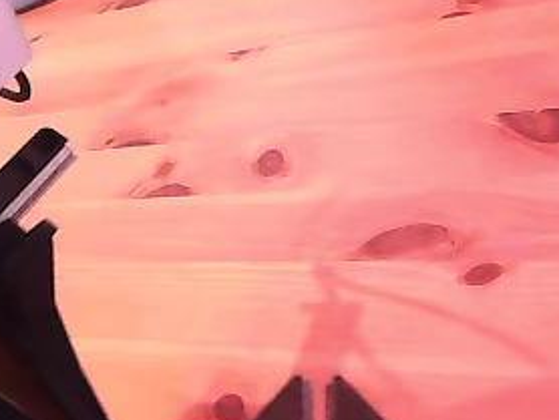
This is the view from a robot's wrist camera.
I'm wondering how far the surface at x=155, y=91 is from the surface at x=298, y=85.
0.113 m
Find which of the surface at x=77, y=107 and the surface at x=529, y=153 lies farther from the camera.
the surface at x=77, y=107
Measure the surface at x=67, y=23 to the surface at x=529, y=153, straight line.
0.486 m
